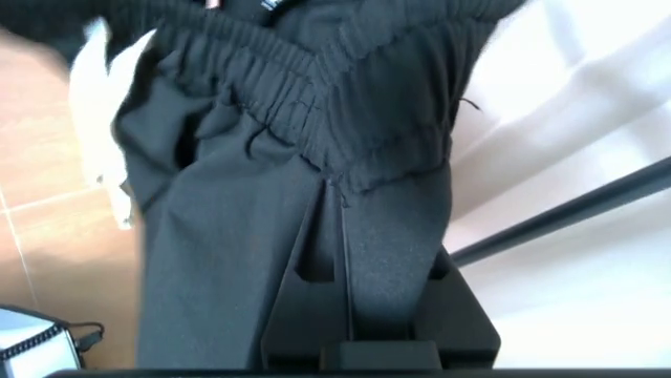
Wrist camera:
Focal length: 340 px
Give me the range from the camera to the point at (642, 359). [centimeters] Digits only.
55.4
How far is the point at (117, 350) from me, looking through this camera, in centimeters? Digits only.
95.8
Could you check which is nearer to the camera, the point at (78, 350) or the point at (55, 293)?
point at (78, 350)
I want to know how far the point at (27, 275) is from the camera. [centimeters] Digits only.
94.3
